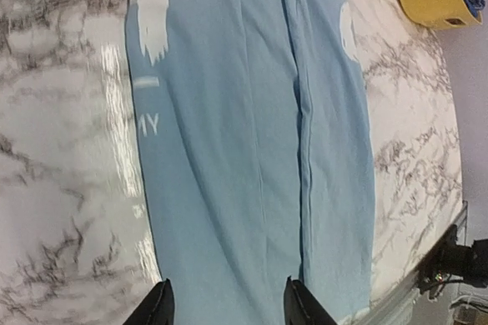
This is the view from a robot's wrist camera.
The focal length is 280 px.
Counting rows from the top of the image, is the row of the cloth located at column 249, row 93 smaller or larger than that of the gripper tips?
Smaller.

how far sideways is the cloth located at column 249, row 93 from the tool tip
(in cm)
1.8 cm right.

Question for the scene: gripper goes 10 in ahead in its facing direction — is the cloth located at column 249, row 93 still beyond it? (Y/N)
N.

